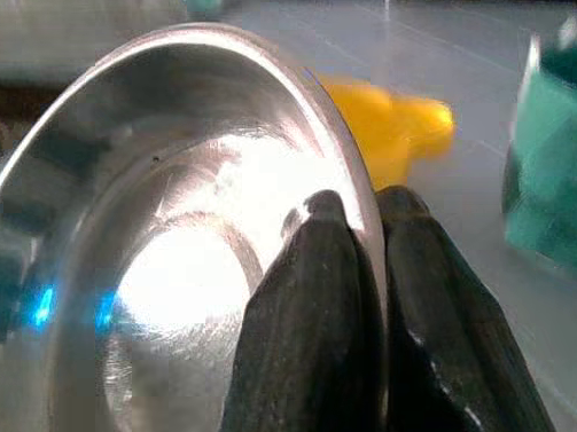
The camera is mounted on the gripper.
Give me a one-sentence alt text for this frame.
Dark gripper fingers hold the rim of a shiny metal dish, with yellow and green objects behind it.

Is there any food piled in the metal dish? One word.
No

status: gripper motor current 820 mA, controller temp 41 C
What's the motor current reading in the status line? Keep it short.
820 mA

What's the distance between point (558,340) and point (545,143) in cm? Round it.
8

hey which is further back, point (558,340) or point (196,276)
point (558,340)

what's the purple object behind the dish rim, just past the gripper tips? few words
It's yellow, not purple; unclear what it is.

